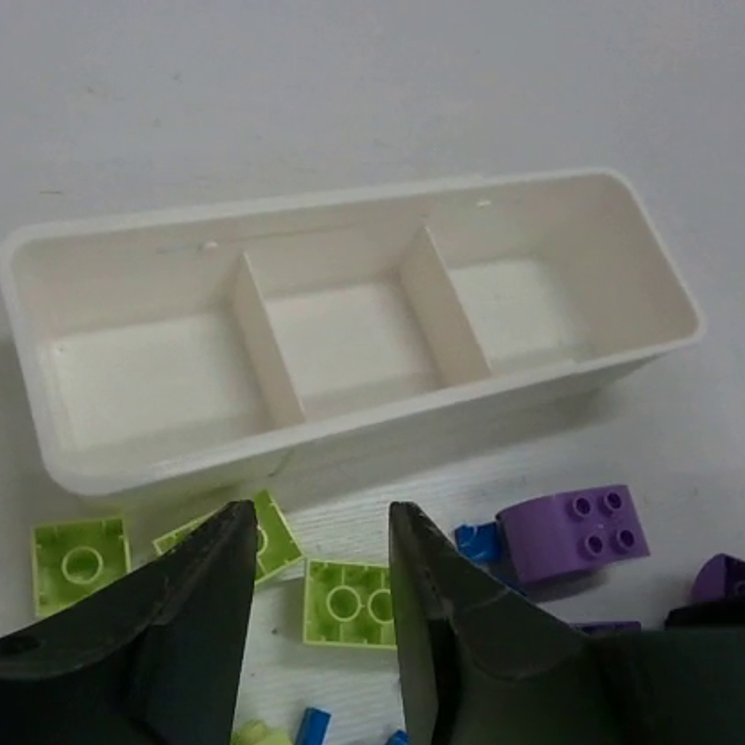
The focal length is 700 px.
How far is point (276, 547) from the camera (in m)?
0.262
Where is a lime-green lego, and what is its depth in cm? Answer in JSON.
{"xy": [348, 609], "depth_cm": 26.6}
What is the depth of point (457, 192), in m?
0.304
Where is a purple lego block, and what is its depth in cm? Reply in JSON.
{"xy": [566, 532], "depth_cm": 28.2}
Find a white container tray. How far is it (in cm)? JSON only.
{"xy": [197, 344], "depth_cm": 30.1}
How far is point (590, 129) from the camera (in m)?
0.440
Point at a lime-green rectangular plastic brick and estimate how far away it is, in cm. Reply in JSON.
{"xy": [276, 554], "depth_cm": 26.1}
